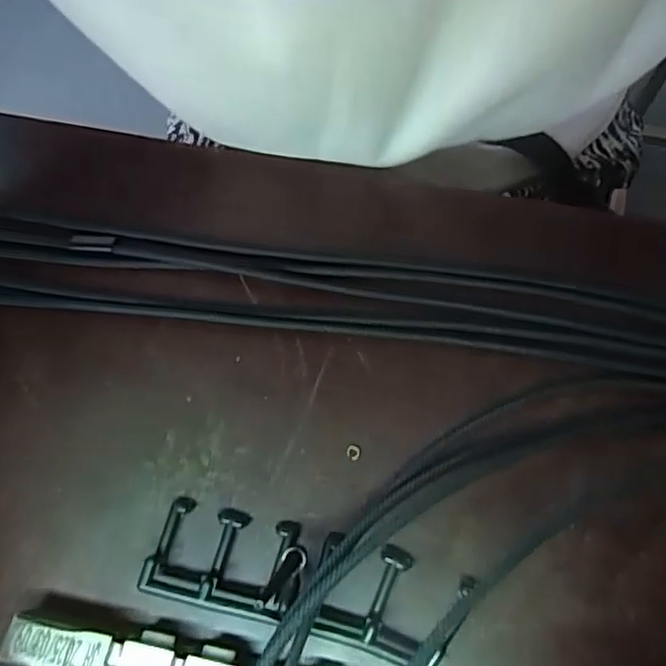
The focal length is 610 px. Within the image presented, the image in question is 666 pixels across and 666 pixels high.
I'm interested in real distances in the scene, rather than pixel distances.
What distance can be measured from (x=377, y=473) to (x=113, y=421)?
0.358 ft

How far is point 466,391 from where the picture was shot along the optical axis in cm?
24.5

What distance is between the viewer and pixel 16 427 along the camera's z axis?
0.853 feet

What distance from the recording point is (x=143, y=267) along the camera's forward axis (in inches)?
10.86

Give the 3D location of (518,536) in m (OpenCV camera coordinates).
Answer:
(0.071, 0.078, 0.228)

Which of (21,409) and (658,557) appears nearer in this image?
(658,557)

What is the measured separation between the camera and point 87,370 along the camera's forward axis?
0.865 feet

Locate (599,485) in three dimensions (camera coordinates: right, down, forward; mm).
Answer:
(104, 60, 230)

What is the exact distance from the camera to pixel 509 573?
224 millimetres

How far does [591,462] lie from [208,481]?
151 mm

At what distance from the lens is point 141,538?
238 millimetres

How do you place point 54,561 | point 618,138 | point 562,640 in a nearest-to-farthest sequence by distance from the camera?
point 562,640 < point 54,561 < point 618,138

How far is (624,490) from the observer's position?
0.748ft

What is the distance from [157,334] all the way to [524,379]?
155mm

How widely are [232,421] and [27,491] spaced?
8.4 cm

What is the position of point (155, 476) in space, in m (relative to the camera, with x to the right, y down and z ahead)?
(-0.069, 0.057, 0.247)

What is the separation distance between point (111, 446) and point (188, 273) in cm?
7.9

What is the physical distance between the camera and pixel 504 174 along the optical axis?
386mm

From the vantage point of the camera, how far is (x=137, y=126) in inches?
16.53

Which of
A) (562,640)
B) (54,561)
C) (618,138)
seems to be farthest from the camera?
(618,138)

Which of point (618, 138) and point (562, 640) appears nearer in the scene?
point (562, 640)

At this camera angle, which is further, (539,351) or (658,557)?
(539,351)

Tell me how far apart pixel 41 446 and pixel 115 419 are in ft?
0.102
